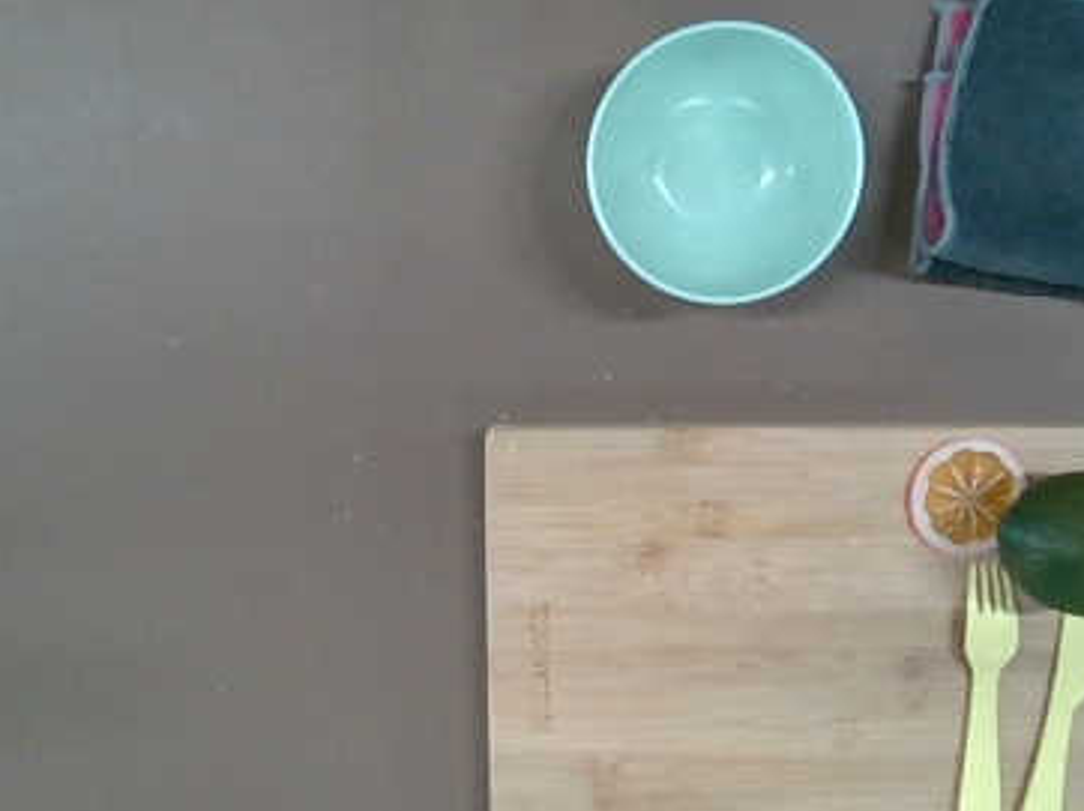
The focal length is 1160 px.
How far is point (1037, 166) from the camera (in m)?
0.53
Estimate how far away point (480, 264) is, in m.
0.56
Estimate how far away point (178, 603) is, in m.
0.59
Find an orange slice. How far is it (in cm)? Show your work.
Location: (968, 480)
Endpoints: (935, 549), (986, 441)
Apparent size = √((986 − 935)² + (549 − 441)²) = 119 px
Physical size ≈ 5.8 cm
Depth = focal length × physical size / apparent size = 1160 × 5.8 / 119 = 56.5 cm
